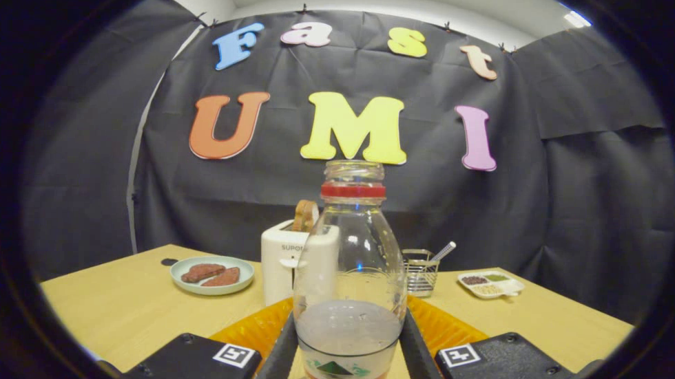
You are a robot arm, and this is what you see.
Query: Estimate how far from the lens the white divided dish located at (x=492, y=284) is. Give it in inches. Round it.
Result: Approximately 16 in.
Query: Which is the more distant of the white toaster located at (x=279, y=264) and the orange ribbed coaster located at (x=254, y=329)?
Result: The white toaster.
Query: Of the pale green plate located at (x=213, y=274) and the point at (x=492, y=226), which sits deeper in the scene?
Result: The point at (x=492, y=226).
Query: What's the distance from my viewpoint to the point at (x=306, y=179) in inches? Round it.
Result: Depth: 27 in.
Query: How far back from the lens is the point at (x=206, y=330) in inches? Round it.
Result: The point at (x=206, y=330) sits about 9 in away.
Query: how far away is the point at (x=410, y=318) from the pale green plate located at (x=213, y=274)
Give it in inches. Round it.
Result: 19 in
